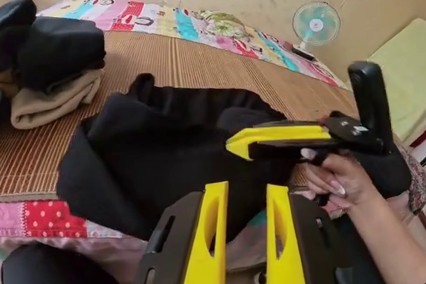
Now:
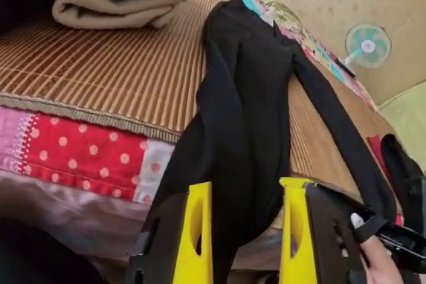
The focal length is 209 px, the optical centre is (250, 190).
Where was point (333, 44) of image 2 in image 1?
[285, 32]
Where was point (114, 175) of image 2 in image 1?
[72, 225]
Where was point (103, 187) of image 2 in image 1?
[69, 233]
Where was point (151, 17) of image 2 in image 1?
[79, 99]
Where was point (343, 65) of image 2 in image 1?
[299, 51]
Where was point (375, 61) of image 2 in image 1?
[327, 38]
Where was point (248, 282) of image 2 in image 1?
[247, 279]
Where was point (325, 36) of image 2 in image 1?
[275, 27]
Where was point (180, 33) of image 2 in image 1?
[106, 99]
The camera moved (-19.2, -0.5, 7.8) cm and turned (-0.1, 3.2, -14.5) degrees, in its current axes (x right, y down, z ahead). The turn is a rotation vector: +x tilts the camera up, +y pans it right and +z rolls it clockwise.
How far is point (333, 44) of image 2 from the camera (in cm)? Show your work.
Same point in image 1: (285, 32)
Lens distortion: too large to triangulate
Estimated depth ~ 170.7 cm
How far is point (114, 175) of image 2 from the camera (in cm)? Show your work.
Same point in image 1: (72, 225)
Lens distortion: too large to triangulate
Estimated depth ~ 19.5 cm
